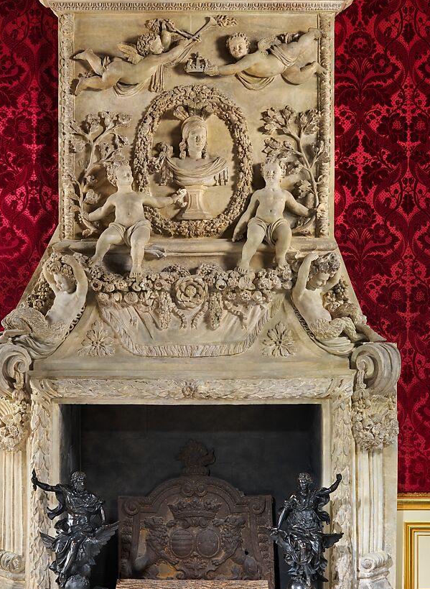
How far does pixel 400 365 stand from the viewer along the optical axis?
451 cm

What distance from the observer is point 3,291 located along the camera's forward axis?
4.96 m

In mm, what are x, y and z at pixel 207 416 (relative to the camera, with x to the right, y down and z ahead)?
(-48, 727, 4956)

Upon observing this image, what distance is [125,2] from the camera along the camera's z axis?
467cm

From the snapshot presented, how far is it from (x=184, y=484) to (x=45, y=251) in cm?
158

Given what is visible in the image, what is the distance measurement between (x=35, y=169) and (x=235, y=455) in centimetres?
208

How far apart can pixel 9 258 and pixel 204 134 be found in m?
1.39

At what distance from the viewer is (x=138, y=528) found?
190 inches

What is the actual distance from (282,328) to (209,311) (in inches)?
16.3

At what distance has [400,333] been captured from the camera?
198 inches

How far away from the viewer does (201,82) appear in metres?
4.74

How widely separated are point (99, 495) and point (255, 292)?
62.0 inches

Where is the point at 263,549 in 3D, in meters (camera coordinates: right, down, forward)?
(0.28, 1.48, 4.82)

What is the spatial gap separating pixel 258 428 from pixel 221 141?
5.59 feet

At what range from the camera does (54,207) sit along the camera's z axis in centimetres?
495

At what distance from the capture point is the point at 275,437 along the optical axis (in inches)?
196

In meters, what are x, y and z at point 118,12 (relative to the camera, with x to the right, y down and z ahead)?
(-0.54, -1.59, 4.69)

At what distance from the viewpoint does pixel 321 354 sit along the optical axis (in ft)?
15.0
